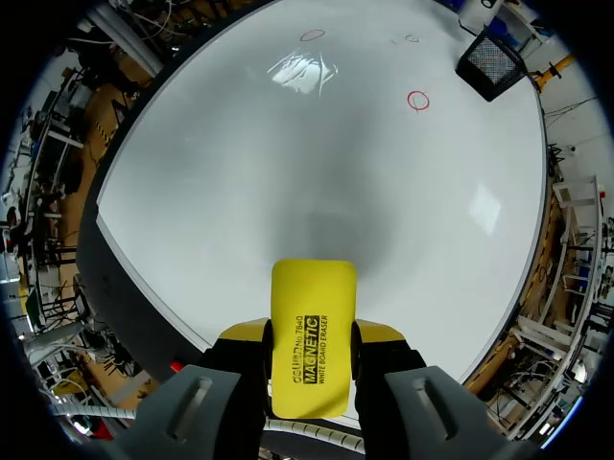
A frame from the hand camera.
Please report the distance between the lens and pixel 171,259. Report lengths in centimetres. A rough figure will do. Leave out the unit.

17

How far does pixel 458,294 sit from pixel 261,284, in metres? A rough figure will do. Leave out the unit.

0.20

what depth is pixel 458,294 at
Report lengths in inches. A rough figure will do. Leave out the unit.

6

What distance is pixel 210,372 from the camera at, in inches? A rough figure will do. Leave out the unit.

2

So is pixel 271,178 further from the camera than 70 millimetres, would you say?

Yes

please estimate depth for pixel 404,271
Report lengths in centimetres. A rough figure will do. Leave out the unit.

16

